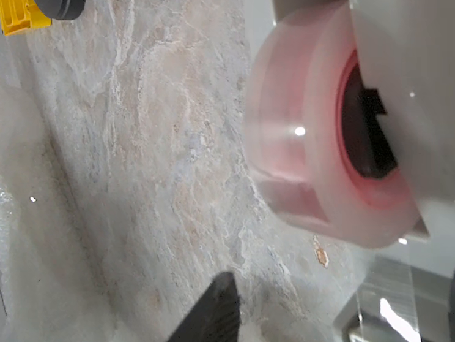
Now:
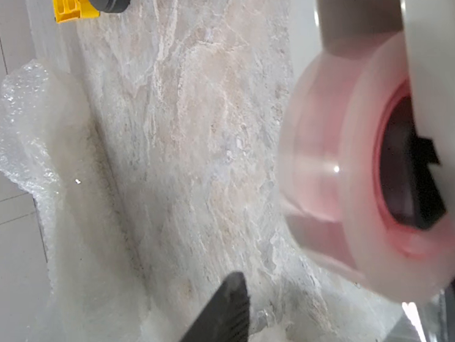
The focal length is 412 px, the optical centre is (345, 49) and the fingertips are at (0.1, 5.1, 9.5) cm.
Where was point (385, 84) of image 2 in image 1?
[340, 51]
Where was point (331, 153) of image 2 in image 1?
[295, 118]
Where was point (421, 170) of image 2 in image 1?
[371, 123]
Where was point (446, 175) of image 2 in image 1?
[393, 124]
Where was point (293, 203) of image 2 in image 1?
[263, 172]
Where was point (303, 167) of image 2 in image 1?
[269, 134]
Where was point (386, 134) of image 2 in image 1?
[345, 97]
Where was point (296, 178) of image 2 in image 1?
[264, 145]
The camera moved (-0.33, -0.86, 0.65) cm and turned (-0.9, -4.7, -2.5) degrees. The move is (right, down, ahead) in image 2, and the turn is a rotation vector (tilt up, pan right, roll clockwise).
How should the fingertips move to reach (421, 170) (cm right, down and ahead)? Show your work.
In image 1: (371, 123)
Lens distortion: small
With the camera's turn undone = (371, 123) rotated by (0.9, 4.7, 2.5) degrees = (402, 119)
Shift in y = 119 - 170 = -51 px
Pixels from centre = 119 - 49 = 70 px
Depth = (focal length × move down - pixels from centre × move ahead) / shift = (412 × (-0.86) - 70 × 0.65) / (-51) = (-354.32 - 45.5) / (-51) = -399.82 / (-51) = 7.8 cm
Right of the camera ≈ 1.4 cm
Down from the camera ≈ 2.1 cm
Offset = (right, down, depth) - fingertips = (1.4, 2.1, 7.8) - (0.1, 5.1, 9.5) = (1.3, -3.0, -1.7) cm
Between the fingers? no
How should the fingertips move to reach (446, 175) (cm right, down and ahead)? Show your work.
In image 1: (393, 124)
Lens distortion: small
With the camera's turn undone = (393, 124) rotated by (0.9, 4.7, 2.5) degrees = (424, 121)
Shift in y = 121 - 175 = -54 px
Pixels from centre = 121 - 49 = 72 px
Depth = (focal length × move down - pixels from centre × move ahead) / shift = (412 × (-0.86) - 72 × 0.65) / (-54) = (-354.32 - 46.8) / (-54) = -401.12 / (-54) = 7.4 cm
Right of the camera ≈ 1.8 cm
Down from the camera ≈ 2.1 cm
Offset = (right, down, depth) - fingertips = (1.8, 2.1, 7.4) - (0.1, 5.1, 9.5) = (1.7, -3.0, -2.1) cm
Between the fingers? no
